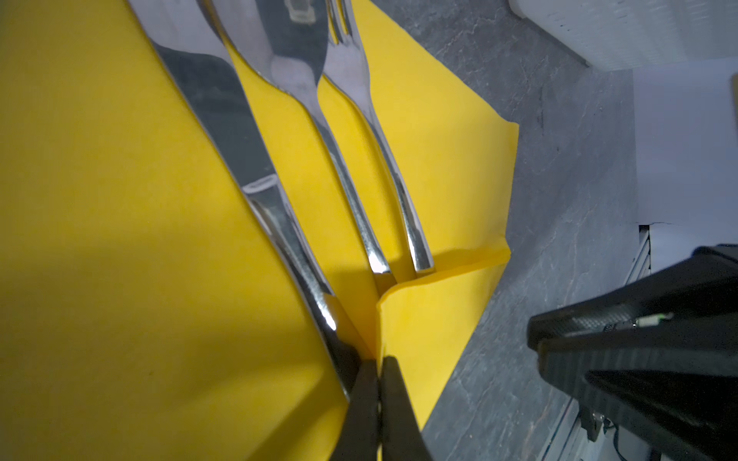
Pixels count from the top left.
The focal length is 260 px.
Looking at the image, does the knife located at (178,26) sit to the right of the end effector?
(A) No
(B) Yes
(A)
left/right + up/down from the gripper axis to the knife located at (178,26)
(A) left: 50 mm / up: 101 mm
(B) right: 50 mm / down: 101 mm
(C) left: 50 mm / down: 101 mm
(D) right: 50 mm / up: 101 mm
(A)
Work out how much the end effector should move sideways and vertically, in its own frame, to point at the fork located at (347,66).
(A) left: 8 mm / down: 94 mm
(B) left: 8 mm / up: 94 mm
(B)
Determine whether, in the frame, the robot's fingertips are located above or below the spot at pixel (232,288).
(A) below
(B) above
(A)
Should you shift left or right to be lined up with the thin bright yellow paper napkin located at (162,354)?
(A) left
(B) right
(A)
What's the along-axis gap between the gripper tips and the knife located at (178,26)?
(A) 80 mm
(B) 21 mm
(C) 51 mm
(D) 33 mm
(B)
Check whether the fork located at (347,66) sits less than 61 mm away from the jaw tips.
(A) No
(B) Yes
(A)
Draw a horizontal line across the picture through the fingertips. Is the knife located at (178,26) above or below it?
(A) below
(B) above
(B)
